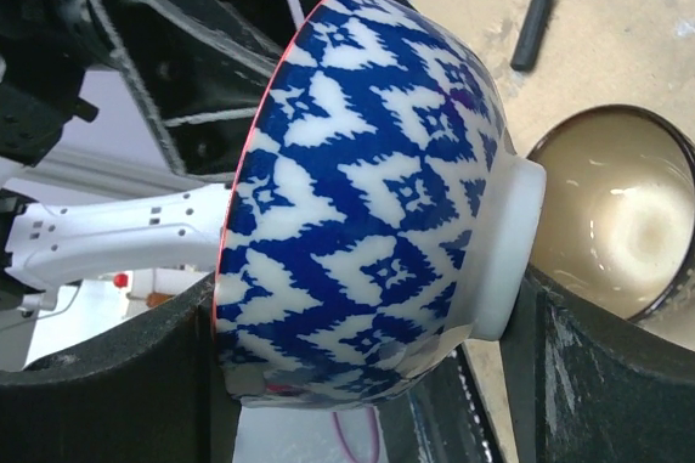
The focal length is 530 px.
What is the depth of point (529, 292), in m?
0.111
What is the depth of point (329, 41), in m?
0.103
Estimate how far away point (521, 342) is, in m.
0.112
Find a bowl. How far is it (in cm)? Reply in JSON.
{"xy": [377, 237], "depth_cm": 9.7}
